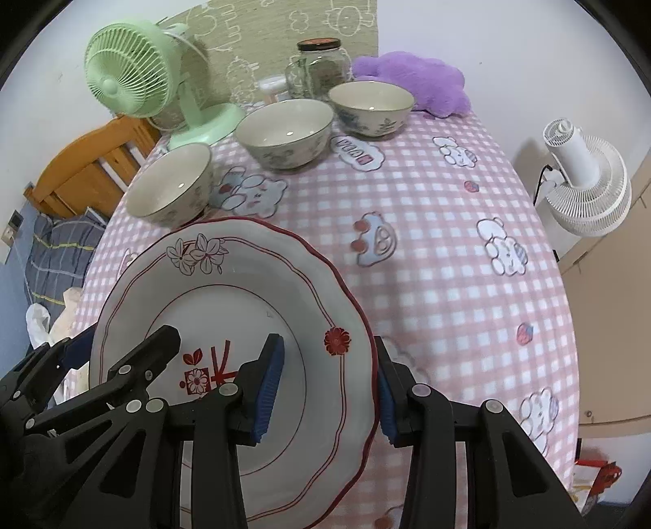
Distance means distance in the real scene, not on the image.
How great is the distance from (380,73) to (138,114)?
1.419ft

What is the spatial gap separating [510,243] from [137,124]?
30.72 inches

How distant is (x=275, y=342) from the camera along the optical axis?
4.34 inches

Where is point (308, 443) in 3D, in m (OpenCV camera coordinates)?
(-0.007, 0.075, 0.098)

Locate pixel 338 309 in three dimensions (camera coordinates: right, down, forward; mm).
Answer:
(6, 13, 105)

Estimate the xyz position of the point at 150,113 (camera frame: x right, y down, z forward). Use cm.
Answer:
(-29.4, -28.3, 28.0)

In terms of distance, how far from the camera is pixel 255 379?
83 mm

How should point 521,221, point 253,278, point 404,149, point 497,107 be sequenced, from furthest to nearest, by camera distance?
1. point 497,107
2. point 404,149
3. point 521,221
4. point 253,278

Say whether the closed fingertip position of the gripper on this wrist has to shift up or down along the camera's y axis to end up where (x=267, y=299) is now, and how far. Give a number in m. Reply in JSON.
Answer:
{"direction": "up", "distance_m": 0.026}

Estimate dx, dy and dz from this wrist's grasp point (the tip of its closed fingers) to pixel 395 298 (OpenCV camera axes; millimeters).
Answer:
(65, -19, 95)

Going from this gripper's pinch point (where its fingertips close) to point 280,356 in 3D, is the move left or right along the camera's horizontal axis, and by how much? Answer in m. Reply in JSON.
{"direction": "left", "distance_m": 0.021}

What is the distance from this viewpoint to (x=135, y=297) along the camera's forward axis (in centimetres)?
13.0

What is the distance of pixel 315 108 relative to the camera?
27.9 cm

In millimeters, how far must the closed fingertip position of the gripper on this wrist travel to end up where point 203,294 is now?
79

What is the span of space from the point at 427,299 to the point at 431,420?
0.17 metres

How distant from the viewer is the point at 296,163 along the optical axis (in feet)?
0.91

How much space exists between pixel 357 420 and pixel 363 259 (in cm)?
17.6

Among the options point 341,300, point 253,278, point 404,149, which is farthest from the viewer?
point 404,149

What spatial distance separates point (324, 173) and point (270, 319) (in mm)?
239

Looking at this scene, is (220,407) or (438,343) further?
(438,343)

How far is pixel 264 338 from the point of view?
12.5 cm

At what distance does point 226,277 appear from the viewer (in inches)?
5.36

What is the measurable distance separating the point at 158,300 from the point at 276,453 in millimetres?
115

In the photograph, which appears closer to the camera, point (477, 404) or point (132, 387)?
point (132, 387)

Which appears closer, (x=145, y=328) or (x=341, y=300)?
(x=341, y=300)

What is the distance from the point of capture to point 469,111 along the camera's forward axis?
13.24 inches

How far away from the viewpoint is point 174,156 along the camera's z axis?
0.875ft
